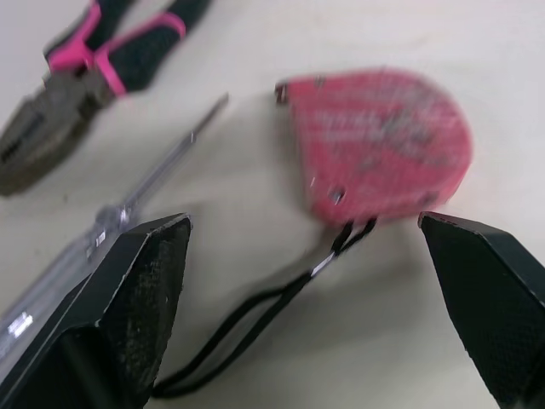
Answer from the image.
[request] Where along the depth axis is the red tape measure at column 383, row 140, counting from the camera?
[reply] 10.4 centimetres
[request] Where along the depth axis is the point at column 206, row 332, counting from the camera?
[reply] 9.0 centimetres
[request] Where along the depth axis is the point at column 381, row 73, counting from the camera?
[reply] 11.9 centimetres
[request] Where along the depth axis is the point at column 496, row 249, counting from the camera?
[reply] 6.8 centimetres
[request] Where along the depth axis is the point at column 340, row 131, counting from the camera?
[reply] 10.6 centimetres
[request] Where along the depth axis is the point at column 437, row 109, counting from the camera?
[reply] 11.0 centimetres
